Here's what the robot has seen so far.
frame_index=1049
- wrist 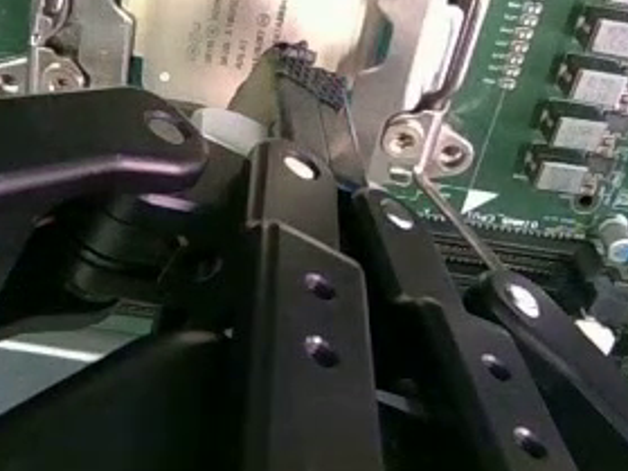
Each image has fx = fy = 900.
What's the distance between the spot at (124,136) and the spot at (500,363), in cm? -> 5.1 cm
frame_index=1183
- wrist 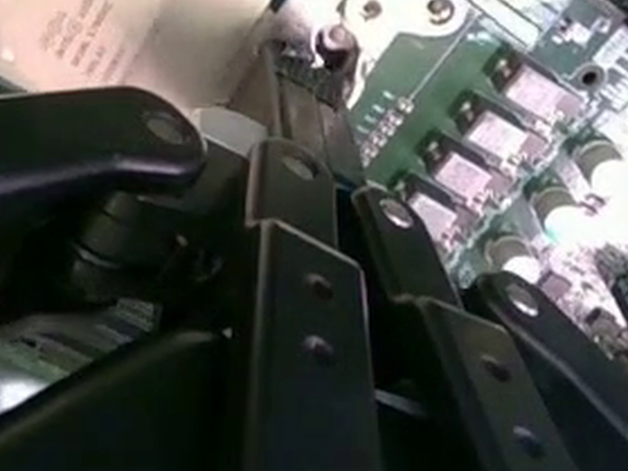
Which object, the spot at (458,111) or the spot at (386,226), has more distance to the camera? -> the spot at (458,111)
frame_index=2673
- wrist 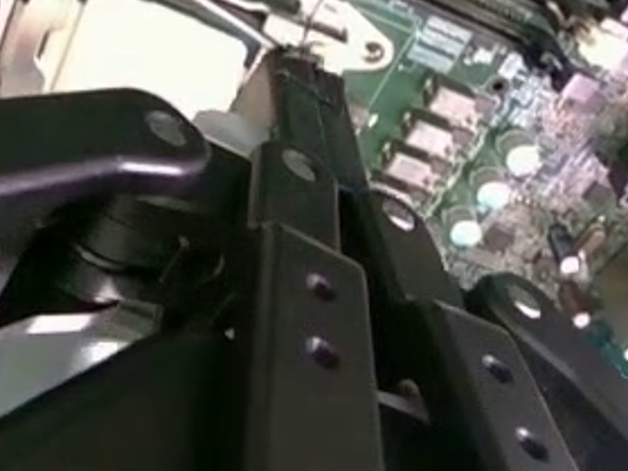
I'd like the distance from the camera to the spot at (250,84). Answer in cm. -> 15.9 cm
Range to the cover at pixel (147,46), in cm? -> 20.1 cm
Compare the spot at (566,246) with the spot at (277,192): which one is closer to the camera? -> the spot at (277,192)
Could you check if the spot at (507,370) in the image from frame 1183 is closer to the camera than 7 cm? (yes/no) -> no
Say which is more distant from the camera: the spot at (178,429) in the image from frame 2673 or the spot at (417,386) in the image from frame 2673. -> the spot at (417,386) in the image from frame 2673
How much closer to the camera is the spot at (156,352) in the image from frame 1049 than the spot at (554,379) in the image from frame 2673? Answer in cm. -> 2.8 cm
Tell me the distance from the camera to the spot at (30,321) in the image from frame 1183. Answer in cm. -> 10.8 cm
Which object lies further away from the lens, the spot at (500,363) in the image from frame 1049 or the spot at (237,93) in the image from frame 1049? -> the spot at (237,93) in the image from frame 1049
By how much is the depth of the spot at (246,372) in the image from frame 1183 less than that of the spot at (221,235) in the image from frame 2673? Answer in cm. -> 3.4 cm
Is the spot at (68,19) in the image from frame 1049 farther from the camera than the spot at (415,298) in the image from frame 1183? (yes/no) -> yes
